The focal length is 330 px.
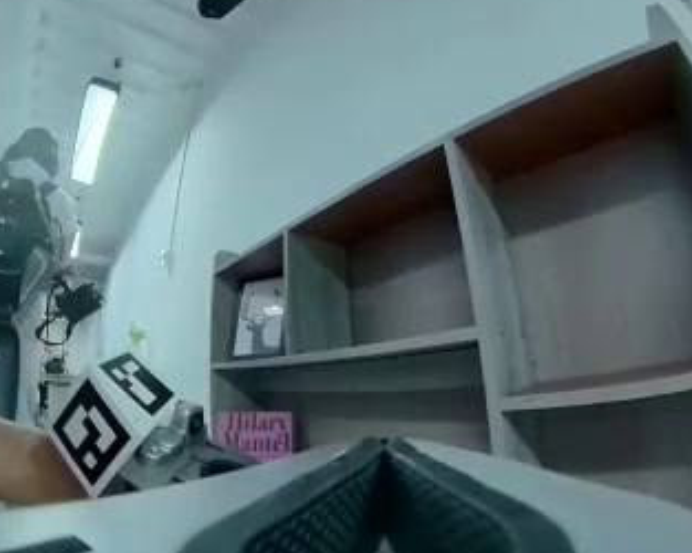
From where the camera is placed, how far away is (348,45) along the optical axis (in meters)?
0.793

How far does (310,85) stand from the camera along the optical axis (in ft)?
2.930

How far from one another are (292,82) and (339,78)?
0.257 meters

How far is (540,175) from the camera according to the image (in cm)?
37.5

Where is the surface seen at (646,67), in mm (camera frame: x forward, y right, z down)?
(206, 271, -196)

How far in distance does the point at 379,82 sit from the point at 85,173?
8.962 feet

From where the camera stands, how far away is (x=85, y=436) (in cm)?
18.5

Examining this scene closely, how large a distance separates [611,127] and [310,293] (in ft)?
1.578

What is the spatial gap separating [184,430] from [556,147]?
472mm

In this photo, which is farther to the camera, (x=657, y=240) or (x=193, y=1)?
(x=193, y=1)

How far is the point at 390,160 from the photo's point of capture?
24.13 inches

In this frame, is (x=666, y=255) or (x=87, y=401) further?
(x=666, y=255)

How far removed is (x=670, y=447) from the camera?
224 mm

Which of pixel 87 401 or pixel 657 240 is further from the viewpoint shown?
pixel 657 240

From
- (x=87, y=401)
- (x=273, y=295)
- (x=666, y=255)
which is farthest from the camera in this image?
(x=273, y=295)

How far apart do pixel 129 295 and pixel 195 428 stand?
8.294 feet

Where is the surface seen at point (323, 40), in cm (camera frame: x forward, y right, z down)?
(89.2, -7.9, -71.1)

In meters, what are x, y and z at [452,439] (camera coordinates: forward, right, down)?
(0.414, 0.142, 0.223)

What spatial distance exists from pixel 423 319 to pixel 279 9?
152.6 cm

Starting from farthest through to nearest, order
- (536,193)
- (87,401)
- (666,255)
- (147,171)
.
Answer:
1. (147,171)
2. (536,193)
3. (666,255)
4. (87,401)

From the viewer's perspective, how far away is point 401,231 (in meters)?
0.534

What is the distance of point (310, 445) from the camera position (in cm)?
61.8

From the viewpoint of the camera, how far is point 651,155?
0.275 meters
